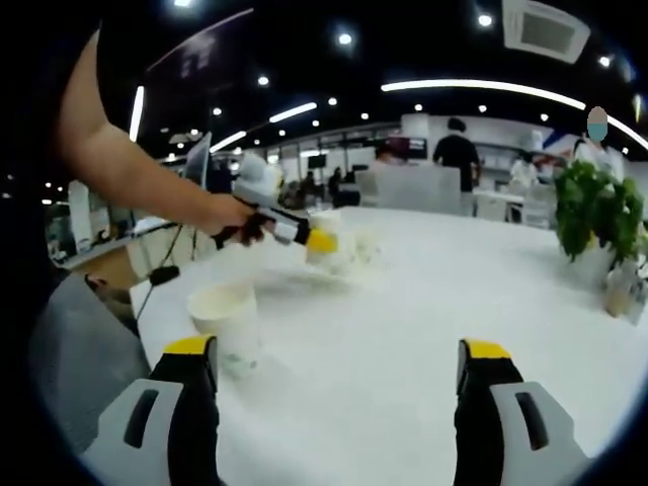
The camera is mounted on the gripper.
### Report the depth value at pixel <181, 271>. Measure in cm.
The distance from the camera to pixel <181, 271> is 49.6cm.

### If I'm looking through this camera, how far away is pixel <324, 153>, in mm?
The distance between the lens and pixel <324, 153> is 5166mm.

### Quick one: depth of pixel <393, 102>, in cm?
From the lens, pixel <393, 102> is about 415.8cm away.

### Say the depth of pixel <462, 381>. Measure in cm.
From the lens, pixel <462, 381> is about 6.8cm away.

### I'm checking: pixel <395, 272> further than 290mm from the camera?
Yep.

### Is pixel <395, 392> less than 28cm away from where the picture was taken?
Yep.

